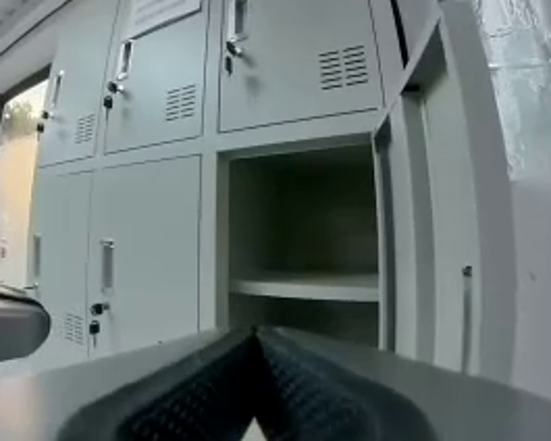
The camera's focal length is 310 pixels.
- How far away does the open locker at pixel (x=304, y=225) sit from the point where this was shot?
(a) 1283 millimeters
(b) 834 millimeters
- (b) 834 millimeters
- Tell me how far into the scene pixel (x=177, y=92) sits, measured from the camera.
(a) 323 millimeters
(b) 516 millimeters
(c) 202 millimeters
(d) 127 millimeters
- (b) 516 millimeters
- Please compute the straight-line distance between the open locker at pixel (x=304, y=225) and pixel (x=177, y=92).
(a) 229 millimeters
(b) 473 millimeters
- (b) 473 millimeters
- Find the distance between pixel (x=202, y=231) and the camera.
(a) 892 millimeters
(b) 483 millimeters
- (b) 483 millimeters
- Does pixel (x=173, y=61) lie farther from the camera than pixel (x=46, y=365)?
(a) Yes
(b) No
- (b) No
